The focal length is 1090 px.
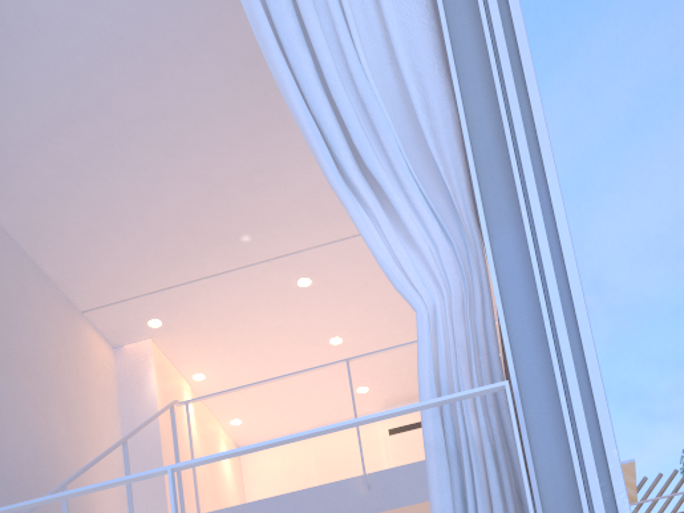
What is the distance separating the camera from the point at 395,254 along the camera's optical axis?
2.41 m

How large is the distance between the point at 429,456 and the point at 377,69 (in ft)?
3.15

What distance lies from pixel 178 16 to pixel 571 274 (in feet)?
6.64

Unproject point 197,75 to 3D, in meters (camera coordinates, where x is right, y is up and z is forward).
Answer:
(-0.45, 0.52, 3.98)

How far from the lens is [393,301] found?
5051 millimetres

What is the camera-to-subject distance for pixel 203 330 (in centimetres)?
505

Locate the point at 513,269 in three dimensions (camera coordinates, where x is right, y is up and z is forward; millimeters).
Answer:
(331, -22, 2255)

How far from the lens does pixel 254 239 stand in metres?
4.63

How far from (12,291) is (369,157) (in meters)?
2.19

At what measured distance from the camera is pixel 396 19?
271 centimetres

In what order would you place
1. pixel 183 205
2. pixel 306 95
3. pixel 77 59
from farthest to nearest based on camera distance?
pixel 183 205 → pixel 77 59 → pixel 306 95

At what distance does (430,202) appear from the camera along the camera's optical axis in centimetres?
244

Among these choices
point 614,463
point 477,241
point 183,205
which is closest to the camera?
point 614,463

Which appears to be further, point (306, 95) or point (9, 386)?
point (9, 386)

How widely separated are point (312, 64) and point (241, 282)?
86.0 inches

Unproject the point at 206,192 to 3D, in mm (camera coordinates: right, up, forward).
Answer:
(-485, 202, 4395)

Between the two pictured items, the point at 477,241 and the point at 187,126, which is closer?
the point at 477,241

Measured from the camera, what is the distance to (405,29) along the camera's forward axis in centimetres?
269

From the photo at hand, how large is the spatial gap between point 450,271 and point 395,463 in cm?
337

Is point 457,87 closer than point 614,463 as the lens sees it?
No

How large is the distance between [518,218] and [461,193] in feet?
0.55

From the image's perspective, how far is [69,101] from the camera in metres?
4.01

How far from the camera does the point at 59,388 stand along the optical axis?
172 inches
